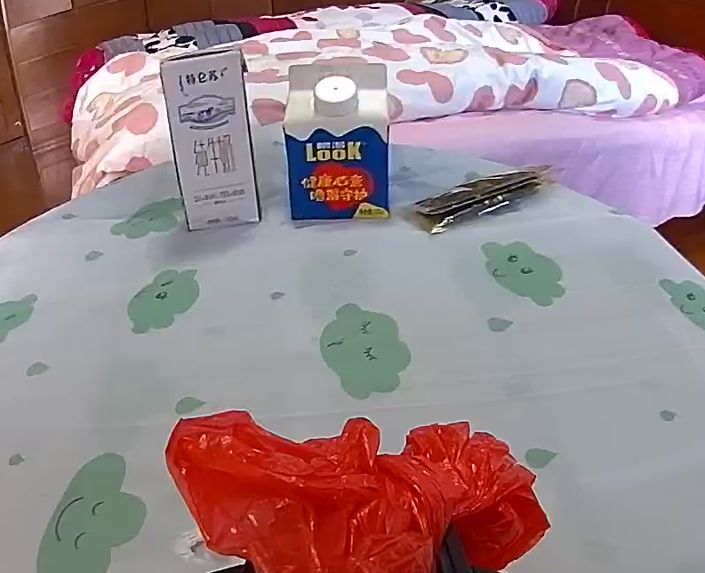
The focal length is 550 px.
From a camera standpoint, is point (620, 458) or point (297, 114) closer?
point (620, 458)

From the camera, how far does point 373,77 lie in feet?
1.218

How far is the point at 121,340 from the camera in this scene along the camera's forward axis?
0.285 metres

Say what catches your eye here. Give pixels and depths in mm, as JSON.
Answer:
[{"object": "blue LOOK carton", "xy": [337, 152], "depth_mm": 375}, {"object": "bed", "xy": [444, 68], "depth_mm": 1118}, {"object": "crumpled red plastic bag", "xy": [346, 512], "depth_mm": 91}, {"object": "table", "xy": [266, 361], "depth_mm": 266}, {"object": "dark wrapper", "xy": [484, 198], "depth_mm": 384}, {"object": "grey milk carton", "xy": [212, 139], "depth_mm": 362}]

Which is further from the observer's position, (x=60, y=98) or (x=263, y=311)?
(x=60, y=98)

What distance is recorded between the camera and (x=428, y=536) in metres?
0.090

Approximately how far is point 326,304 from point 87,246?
20.0 centimetres

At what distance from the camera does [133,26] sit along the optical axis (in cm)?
282.1

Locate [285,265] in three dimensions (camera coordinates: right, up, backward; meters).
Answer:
(-0.041, 0.014, -0.342)

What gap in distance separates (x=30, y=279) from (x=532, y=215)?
360 millimetres

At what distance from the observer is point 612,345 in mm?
264

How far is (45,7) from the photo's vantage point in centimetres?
250.4

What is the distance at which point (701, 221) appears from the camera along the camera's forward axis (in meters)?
1.628

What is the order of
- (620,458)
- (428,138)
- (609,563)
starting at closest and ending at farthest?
(609,563) < (620,458) < (428,138)

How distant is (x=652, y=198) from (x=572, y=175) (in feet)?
1.223

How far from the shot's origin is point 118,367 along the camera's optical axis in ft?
0.870

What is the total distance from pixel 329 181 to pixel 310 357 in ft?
0.532

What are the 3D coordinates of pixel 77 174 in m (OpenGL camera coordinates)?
(-0.545, 0.246, -0.997)
